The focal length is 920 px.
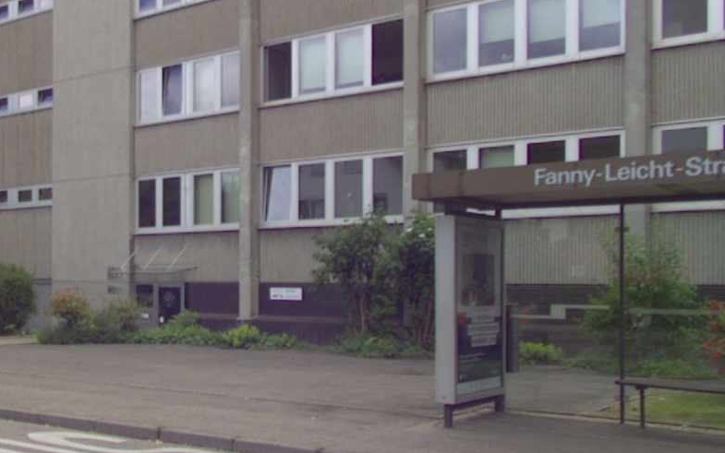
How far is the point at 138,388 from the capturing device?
13867mm

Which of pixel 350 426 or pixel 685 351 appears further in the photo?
pixel 685 351

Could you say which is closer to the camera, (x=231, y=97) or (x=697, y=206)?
(x=697, y=206)

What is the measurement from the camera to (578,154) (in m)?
21.2

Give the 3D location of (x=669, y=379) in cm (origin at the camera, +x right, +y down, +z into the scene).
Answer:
(515, 260, 1732)

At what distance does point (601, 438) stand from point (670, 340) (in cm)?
862

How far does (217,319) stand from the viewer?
84.1ft

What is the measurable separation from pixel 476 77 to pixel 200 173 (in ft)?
27.1

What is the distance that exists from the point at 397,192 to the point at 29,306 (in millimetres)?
11251

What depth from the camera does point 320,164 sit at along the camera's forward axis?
24201 millimetres

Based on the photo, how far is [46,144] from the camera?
29558mm

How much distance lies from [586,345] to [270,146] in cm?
956

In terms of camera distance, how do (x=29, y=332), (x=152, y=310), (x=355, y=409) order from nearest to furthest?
(x=355, y=409), (x=29, y=332), (x=152, y=310)

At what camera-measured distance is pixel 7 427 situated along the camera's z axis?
10772mm

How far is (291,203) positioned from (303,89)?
358cm

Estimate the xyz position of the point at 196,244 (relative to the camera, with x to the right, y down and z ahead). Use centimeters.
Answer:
(-473, 48, 2612)

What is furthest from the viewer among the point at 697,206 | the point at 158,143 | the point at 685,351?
the point at 158,143

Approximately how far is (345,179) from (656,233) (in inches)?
430

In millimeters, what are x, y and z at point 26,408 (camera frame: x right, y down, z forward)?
(-4546, 2420, 11918)

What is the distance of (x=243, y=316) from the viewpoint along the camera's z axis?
2477 centimetres

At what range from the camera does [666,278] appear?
17470 mm

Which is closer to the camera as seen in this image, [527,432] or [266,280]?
[527,432]

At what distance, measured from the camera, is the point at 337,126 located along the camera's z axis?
946 inches
